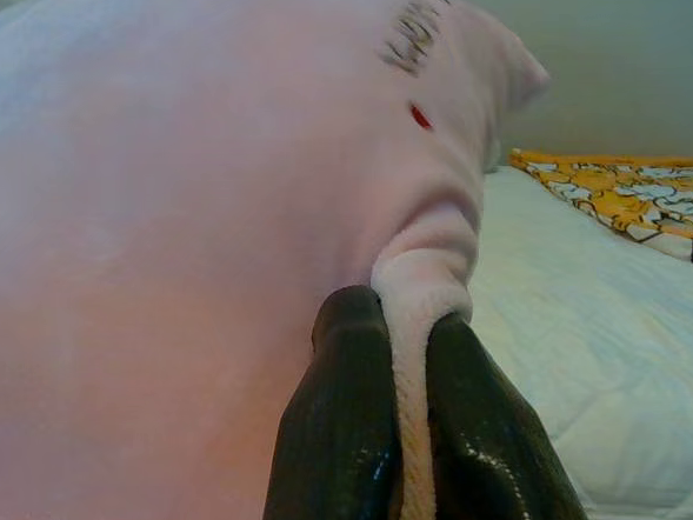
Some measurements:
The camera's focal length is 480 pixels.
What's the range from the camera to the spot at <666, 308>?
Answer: Around 63.4 centimeters
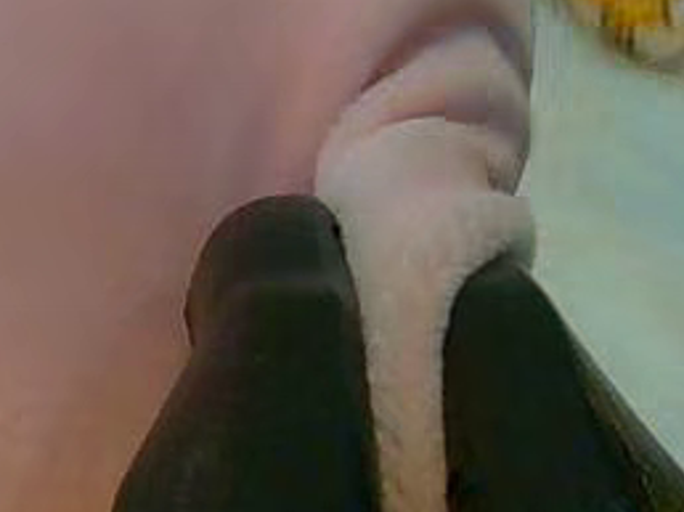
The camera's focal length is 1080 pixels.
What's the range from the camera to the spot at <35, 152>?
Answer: Around 9.9 centimeters
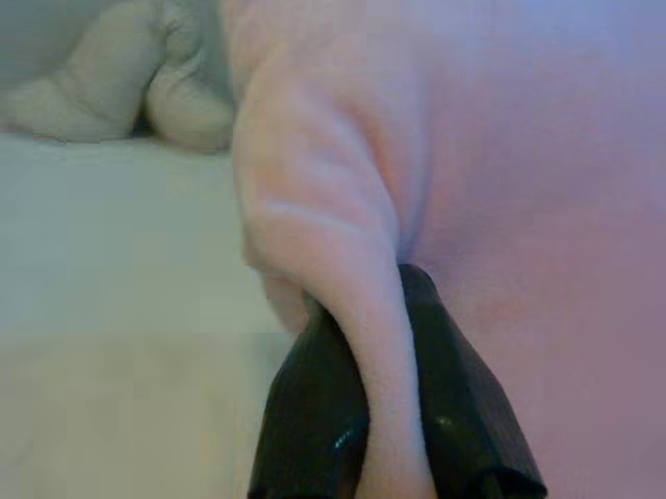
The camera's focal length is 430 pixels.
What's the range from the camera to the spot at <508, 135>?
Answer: Around 10.2 centimeters
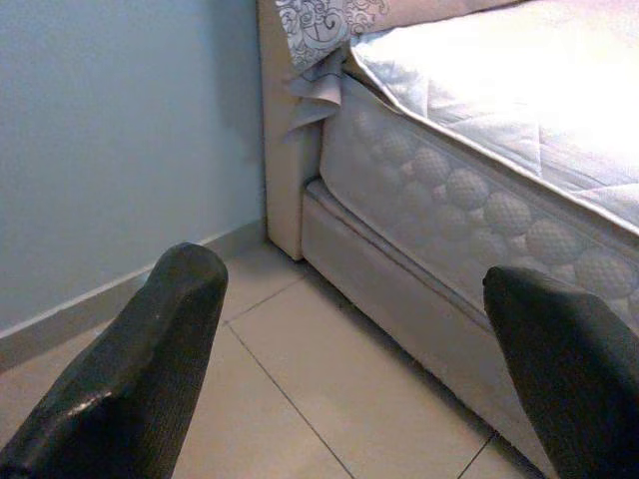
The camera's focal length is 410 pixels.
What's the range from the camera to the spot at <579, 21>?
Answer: Around 79.6 centimeters
